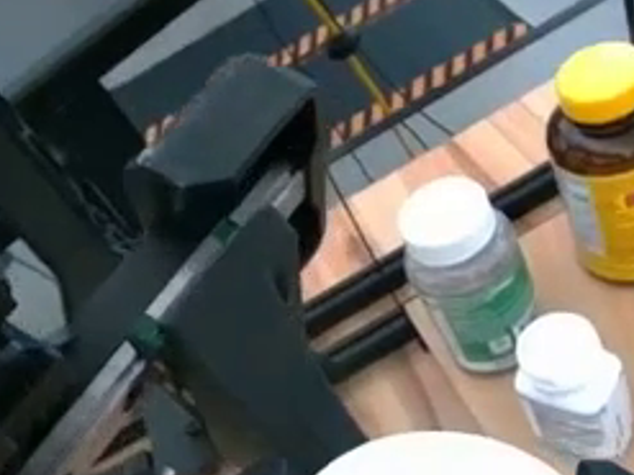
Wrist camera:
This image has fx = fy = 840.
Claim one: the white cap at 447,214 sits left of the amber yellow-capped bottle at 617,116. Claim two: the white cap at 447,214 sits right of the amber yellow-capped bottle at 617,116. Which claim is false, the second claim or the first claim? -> the second claim
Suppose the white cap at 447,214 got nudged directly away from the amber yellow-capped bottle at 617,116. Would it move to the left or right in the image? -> left
